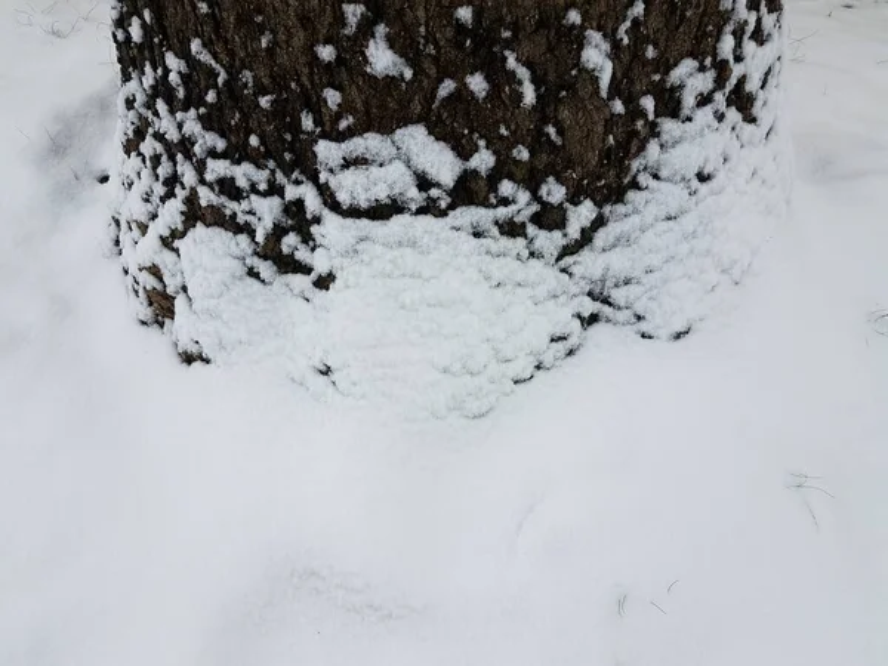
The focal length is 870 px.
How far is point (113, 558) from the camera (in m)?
0.956
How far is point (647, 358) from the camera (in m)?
0.972
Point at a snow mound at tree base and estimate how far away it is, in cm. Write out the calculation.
Position in the image: (461, 299)
Opposite edges: (176, 339), (754, 255)
Span in pixels = √((754 - 176)² + (339 - 255)²) = 584 px
Real span ≈ 63.5 cm
Distance = focal length · real span / span in pixels = 870 · 63.5 / 584 = 94.6 cm
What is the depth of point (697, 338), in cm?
98.4
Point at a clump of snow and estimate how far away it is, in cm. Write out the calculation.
Position in the image: (387, 167)
Opposite edges: (320, 172), (462, 162)
Span in pixels = √((462 - 320)² + (172 - 162)²) = 142 px
Real span ≈ 14.2 cm
Distance = focal length · real span / span in pixels = 870 · 14.2 / 142 = 87.0 cm
